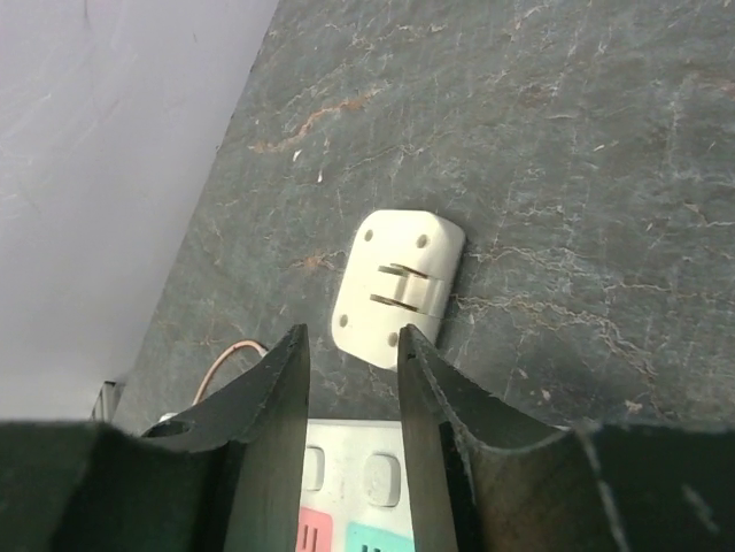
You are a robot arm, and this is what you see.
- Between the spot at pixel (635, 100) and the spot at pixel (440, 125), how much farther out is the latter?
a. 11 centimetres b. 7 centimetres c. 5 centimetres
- b
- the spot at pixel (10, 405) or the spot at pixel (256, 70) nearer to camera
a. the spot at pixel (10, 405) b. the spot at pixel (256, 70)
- b
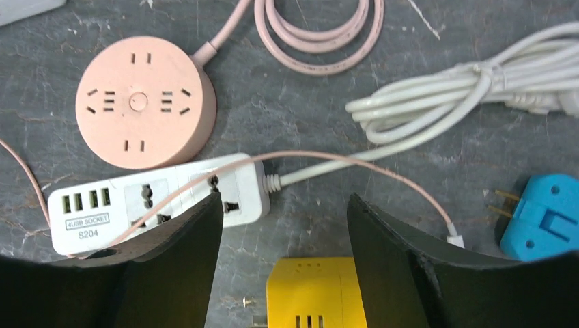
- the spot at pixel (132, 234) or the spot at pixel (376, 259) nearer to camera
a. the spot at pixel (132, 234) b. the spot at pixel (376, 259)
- b
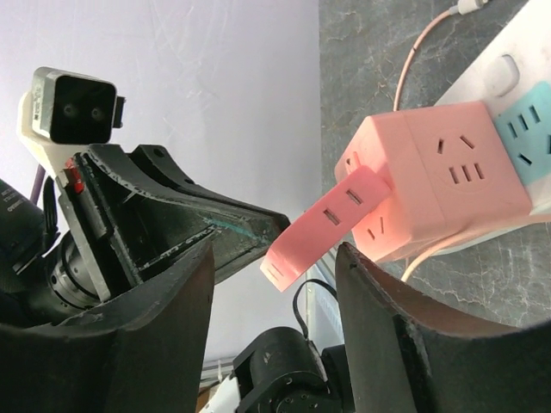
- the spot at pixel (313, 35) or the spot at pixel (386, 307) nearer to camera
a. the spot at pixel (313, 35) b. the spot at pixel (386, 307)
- b
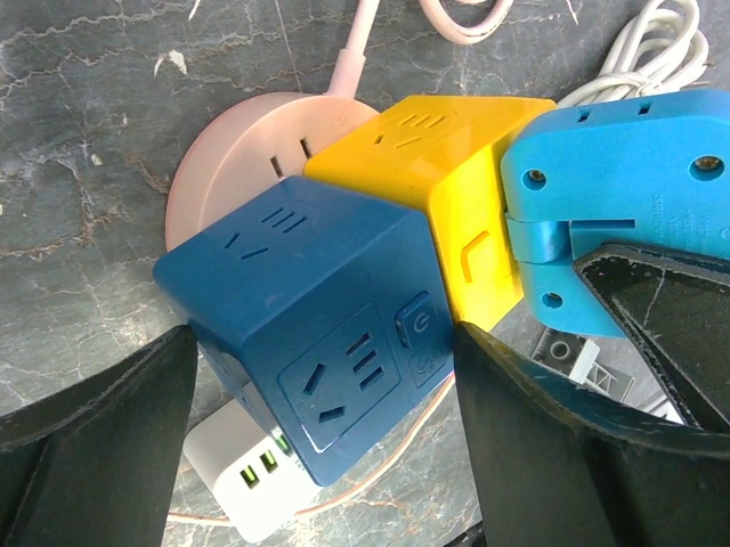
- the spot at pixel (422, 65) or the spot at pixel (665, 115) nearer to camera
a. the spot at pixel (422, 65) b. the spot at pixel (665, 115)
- b
